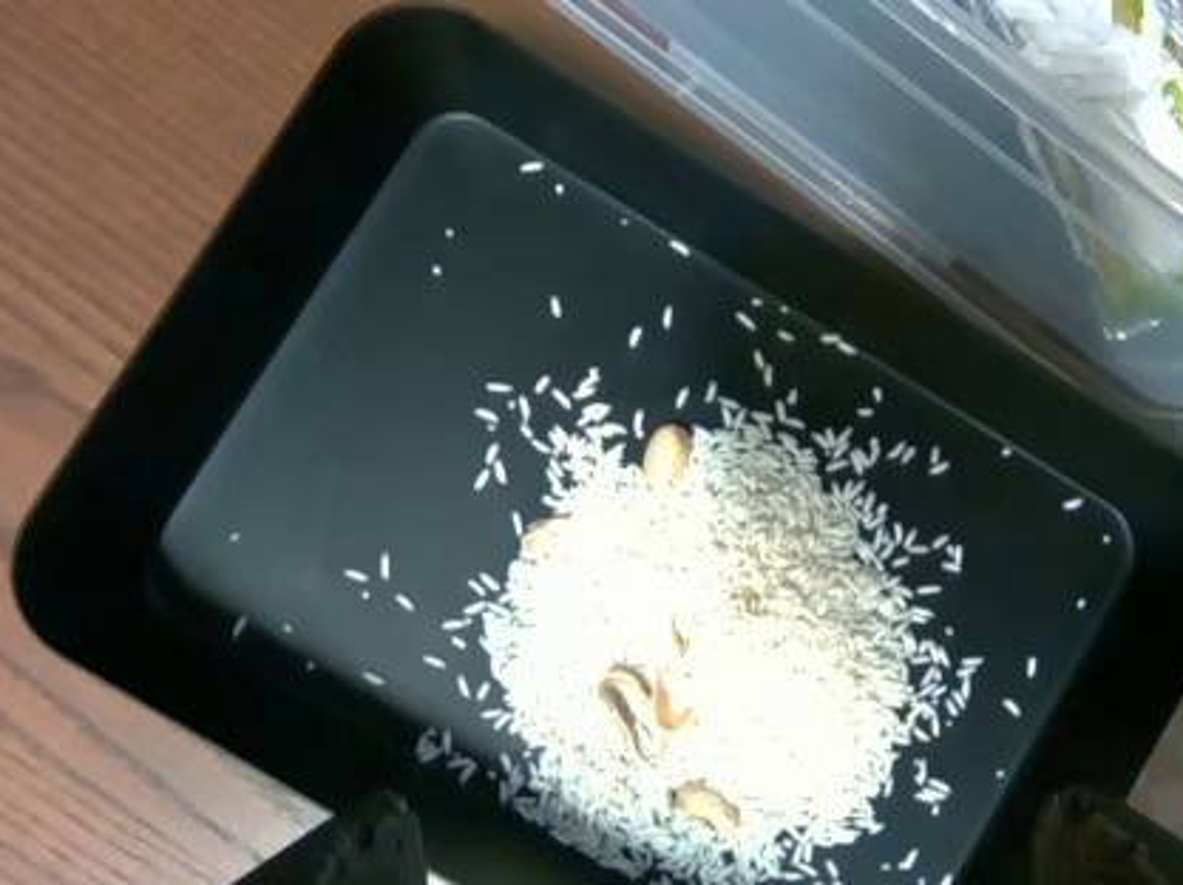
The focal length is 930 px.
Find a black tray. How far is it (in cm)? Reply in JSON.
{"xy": [273, 458], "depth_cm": 26.0}
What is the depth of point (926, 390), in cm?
27.4
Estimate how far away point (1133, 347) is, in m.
0.265
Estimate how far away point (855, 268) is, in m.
0.253
